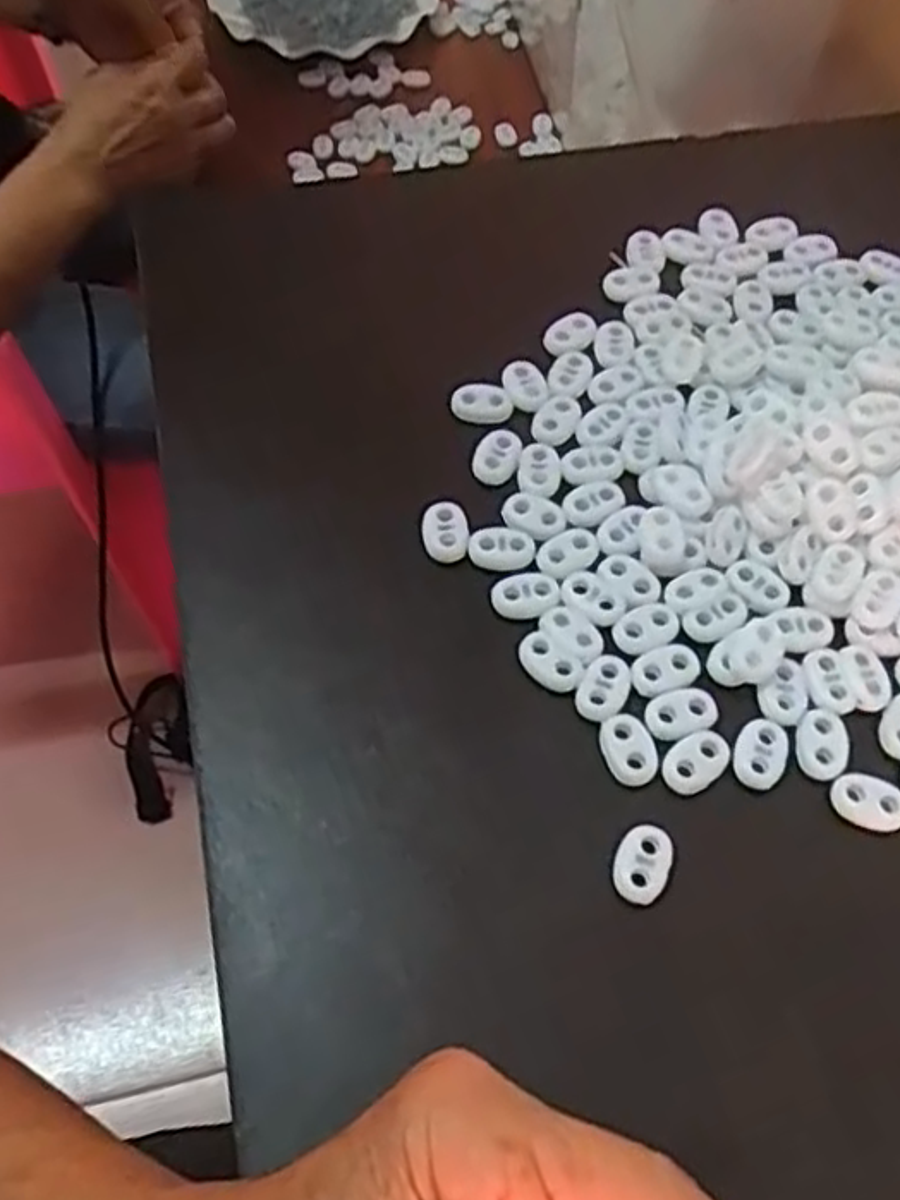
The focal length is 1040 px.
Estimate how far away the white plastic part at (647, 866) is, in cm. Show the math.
Edges: (643, 825), (643, 907)
Actual span ≈ 2.4 cm
Apparent span = 907 - 825 = 82 px
Depth = focal length · actual span / apparent span = 1040 · 2.4 / 82 = 30.4 cm
